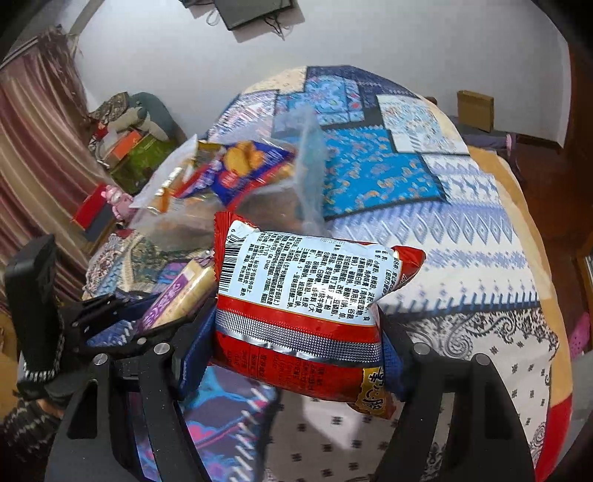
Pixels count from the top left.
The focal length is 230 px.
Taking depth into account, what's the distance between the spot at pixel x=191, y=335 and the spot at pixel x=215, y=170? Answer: roughly 0.155m
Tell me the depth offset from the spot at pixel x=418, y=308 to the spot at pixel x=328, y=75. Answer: roughly 0.321m
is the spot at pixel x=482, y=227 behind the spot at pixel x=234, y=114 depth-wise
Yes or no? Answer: no
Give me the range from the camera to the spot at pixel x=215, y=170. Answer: roughly 0.190m
